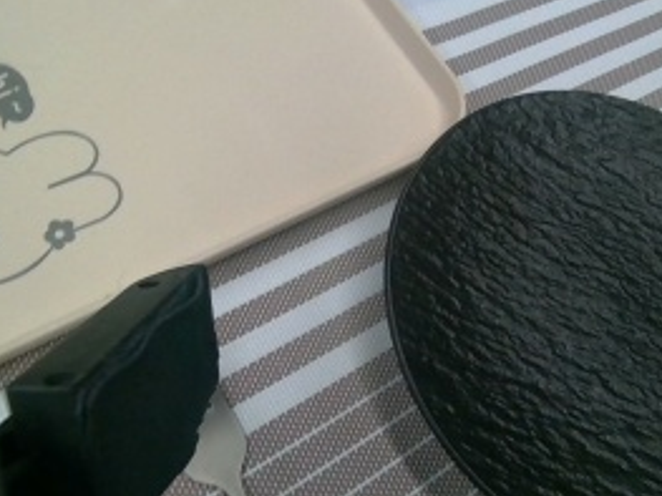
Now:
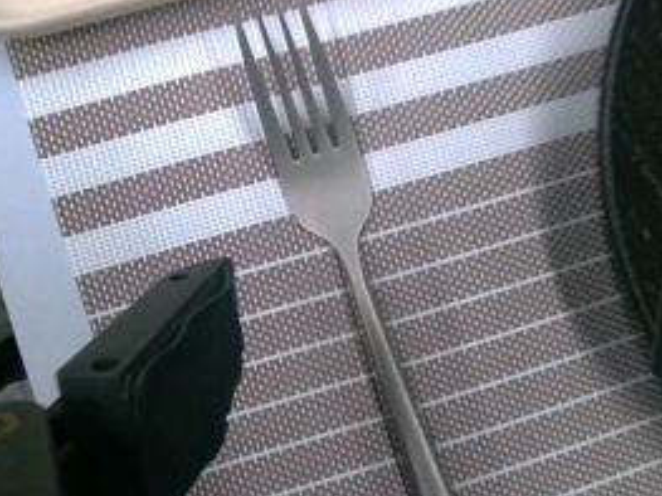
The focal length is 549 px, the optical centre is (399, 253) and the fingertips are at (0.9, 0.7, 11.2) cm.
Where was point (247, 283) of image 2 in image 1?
out of view
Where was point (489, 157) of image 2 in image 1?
[330, 383]
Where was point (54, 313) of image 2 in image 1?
out of view
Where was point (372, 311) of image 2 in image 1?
out of view
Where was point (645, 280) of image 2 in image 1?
[459, 443]
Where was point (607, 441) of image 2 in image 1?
out of view
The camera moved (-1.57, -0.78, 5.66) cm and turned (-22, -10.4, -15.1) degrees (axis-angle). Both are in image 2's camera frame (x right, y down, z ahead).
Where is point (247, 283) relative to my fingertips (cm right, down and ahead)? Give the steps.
In image 1: out of view, so can't triangulate
Depth ≈ 15.6 cm
Right of the camera = (x - centre x) × depth / focal length = (247 - 399) × 15.6 / 549 = -4.3 cm
Down from the camera = (y - centre y) × depth / focal length = (283 - 253) × 15.6 / 549 = 0.9 cm
From the fingertips = (right, down, depth) - fingertips = (-4.3, 0.9, 15.6) - (0.9, 0.7, 11.2) = (-5.2, 0.2, 4.4) cm
If I closed now, would that point be between the fingertips? no
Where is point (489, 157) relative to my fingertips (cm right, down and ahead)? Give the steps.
In image 1: (330, 383)
Lens distortion: small
Without the rotation = (330, 383) rotated by (22, 10.4, 15.1) degrees = (427, 162)
Parallax in x = 427 - 489 = -62 px
Pixels from centre = 427 - 399 = 28 px
Depth = (focal length × move right - pixels from centre × move ahead) / parallax = (549 × (-1.57) - 28 × 5.66) / (-62) = (-861.93 - 158.48) / (-62) = -1020.41 / (-62) = 16.5 cm
Right of the camera = (x - centre x) × depth / focal length = (489 - 399) × 16.5 / 549 = 2.7 cm
Down from the camera = (y - centre y) × depth / focal length = (157 - 253) × 16.5 / 549 = -2.9 cm
From the fingertips = (right, down, depth) - fingertips = (2.7, -2.9, 16.5) - (0.9, 0.7, 11.2) = (1.8, -3.6, 5.3) cm
If I closed now, would that point be between the fingertips? no
